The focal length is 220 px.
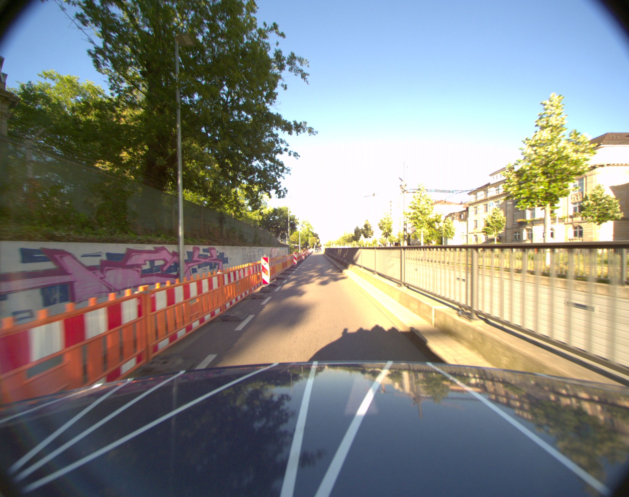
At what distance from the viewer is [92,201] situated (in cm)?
646

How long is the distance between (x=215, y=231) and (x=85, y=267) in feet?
31.7

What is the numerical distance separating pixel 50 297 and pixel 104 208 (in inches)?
154

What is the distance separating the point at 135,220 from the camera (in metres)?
7.98

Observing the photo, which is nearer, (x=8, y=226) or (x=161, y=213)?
(x=8, y=226)

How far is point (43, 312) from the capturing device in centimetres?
395

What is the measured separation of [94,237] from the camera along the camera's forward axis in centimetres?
622

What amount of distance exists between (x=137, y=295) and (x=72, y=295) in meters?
1.62

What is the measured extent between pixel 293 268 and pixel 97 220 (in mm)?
12465

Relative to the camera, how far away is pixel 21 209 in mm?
4960

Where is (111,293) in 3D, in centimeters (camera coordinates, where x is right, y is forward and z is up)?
(-485, 524, -100)

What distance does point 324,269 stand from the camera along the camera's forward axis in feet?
57.1

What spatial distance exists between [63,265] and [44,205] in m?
2.40

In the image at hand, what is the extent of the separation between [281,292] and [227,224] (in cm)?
951

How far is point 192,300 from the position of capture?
4.02 metres

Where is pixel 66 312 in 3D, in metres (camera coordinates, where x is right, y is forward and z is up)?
(-4.87, 4.31, -1.20)

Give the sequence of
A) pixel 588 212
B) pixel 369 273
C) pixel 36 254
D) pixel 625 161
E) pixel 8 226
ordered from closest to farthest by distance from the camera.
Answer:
1. pixel 36 254
2. pixel 8 226
3. pixel 369 273
4. pixel 588 212
5. pixel 625 161

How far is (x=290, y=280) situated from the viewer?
1188 cm

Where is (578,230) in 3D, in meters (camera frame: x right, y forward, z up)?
(42.51, 35.76, 3.37)

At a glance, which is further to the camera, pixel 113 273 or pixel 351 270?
pixel 351 270

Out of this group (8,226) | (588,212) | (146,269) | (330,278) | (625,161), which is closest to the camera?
(8,226)

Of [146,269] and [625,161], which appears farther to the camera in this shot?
[625,161]

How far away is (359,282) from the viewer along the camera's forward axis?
930cm
